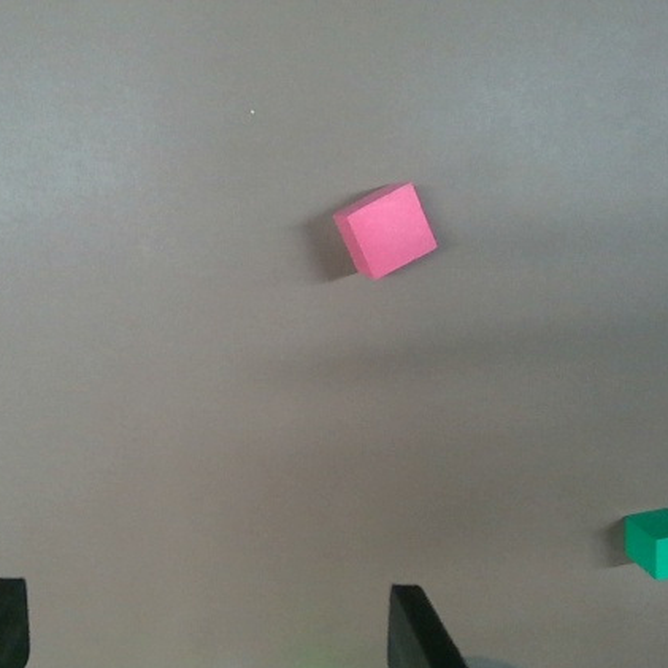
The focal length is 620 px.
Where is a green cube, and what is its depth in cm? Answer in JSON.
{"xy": [664, 541], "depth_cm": 62.0}
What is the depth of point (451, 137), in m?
0.545
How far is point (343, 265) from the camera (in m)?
0.574
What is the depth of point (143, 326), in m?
0.582
